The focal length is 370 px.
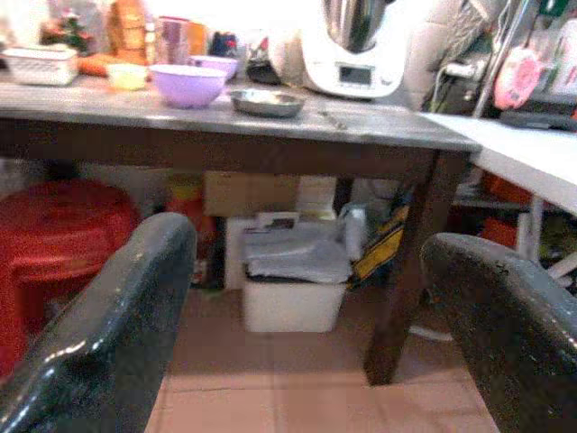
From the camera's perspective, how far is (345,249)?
3.903 feet

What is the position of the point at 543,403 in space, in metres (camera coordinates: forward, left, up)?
(0.061, -0.043, -0.032)

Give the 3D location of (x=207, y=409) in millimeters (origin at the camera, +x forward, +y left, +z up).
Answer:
(907, 205, -488)

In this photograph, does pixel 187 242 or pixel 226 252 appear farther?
pixel 226 252

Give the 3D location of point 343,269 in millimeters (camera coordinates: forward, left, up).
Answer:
(1071, -160, -158)

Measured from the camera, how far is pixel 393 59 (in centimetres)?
101.1

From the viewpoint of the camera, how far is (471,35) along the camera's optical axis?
106.6 centimetres

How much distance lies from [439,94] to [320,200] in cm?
52.4

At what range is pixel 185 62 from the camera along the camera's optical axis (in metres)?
0.879

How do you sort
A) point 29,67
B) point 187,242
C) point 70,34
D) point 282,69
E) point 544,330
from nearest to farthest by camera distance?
1. point 544,330
2. point 187,242
3. point 29,67
4. point 70,34
5. point 282,69

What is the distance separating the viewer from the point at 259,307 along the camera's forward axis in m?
1.094

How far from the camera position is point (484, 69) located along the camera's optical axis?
102.0 centimetres

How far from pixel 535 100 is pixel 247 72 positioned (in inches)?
32.94

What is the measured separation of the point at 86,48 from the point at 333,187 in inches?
33.33

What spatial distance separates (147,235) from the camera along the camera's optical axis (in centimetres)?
8.1

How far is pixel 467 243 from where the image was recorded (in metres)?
0.088

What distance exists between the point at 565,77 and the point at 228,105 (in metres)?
0.936

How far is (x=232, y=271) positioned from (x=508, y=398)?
1235mm

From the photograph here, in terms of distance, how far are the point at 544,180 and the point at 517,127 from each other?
17.62 inches

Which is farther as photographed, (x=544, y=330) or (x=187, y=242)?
(x=187, y=242)

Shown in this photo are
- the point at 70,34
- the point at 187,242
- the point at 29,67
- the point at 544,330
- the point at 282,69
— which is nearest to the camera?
the point at 544,330

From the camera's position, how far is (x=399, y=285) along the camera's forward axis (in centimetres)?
85.9
